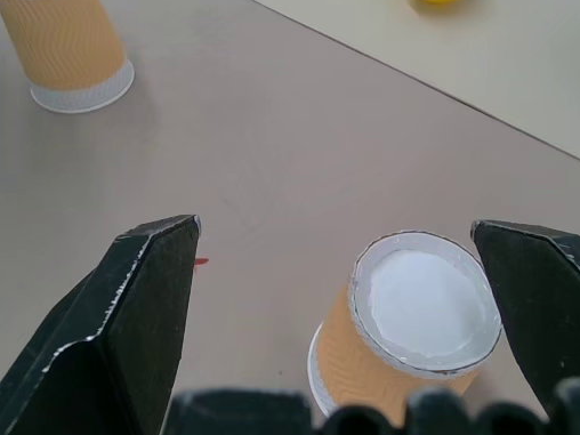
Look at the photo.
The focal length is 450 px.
**Question:** Along the viewing direction, how far away is the surface at (477, 363)?
a: 7 centimetres
b: 14 centimetres
**Answer:** b

**Question:** Compared with the surface at (400, 283), is the surface at (265, 87) closer to the camera?
a: No
b: Yes
**Answer:** a

**Question:** Estimate how far from the lens the surface at (514, 202) is.
a: 29 centimetres
b: 42 centimetres
**Answer:** a

